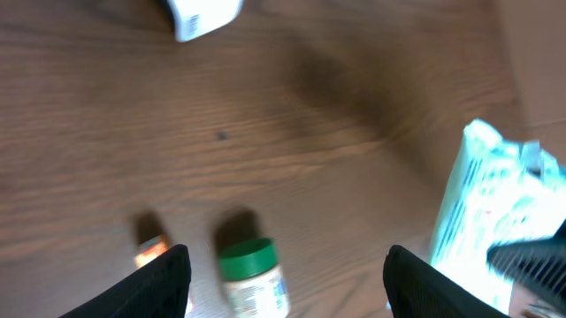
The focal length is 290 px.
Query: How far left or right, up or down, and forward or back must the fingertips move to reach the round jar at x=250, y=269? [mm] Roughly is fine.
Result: left 35 mm, down 163 mm, forward 147 mm
